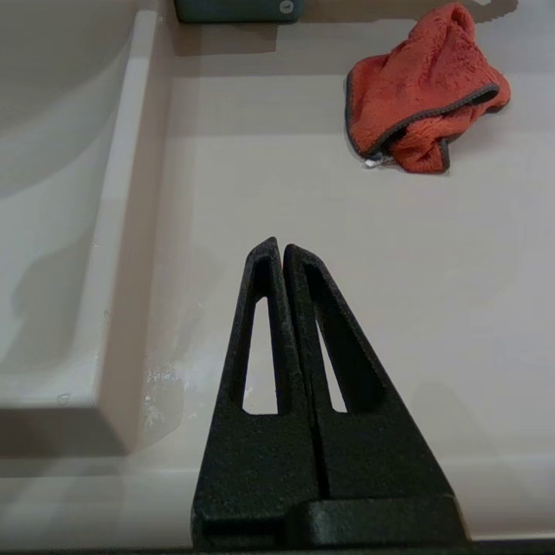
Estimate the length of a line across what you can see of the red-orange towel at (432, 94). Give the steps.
Actual span: about 11.0 cm
Opposite edges: (355, 149), (484, 58)
Apparent span = sqrt((484 - 355)^2 + (149 - 58)^2) = 158 px
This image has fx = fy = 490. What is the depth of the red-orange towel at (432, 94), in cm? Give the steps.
Depth = focal length * actual span / apparent span = 490 * 11.0 / 158 = 34.1 cm
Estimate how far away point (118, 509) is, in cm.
22.0
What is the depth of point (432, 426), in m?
0.240
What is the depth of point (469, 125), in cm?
34.5
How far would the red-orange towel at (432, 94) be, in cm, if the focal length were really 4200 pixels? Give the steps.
Depth = focal length * actual span / apparent span = 4200 * 11.0 / 158 = 292.4 cm
